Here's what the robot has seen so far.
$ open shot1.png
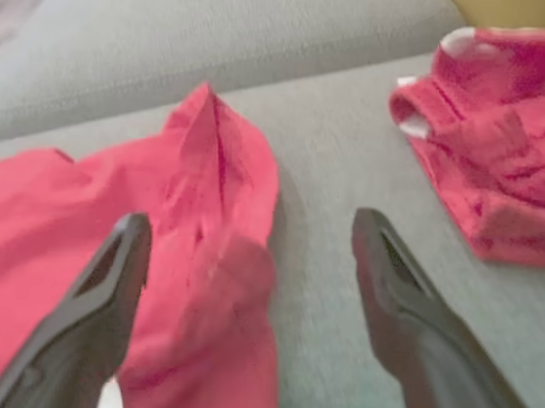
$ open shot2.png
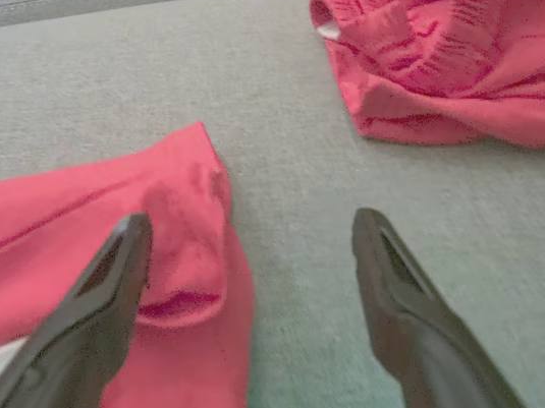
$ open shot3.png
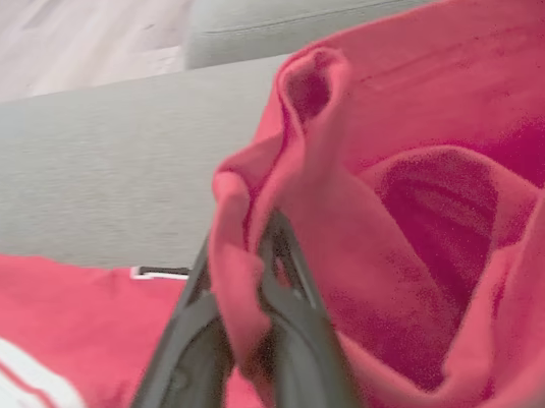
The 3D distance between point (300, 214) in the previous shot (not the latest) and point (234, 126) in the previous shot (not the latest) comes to 61mm.
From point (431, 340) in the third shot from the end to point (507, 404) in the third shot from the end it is 14mm.
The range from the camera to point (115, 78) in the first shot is 489mm.
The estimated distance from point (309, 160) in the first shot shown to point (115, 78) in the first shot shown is 307mm.
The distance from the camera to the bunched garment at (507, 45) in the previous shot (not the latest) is 210mm.
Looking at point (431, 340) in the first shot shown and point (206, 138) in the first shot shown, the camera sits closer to point (431, 340) in the first shot shown.
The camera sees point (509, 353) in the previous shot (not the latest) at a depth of 153mm.
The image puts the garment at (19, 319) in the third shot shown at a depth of 247mm.
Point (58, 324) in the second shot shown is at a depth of 76mm.
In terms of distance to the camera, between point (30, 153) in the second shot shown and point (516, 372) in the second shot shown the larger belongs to point (30, 153) in the second shot shown.
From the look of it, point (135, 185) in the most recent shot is 323mm from the camera.
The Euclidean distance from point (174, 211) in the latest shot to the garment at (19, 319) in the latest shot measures 100mm.
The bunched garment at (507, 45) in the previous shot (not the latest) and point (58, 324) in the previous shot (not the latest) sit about 206mm from each other.
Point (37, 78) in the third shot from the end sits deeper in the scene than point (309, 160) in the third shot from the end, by 246mm.
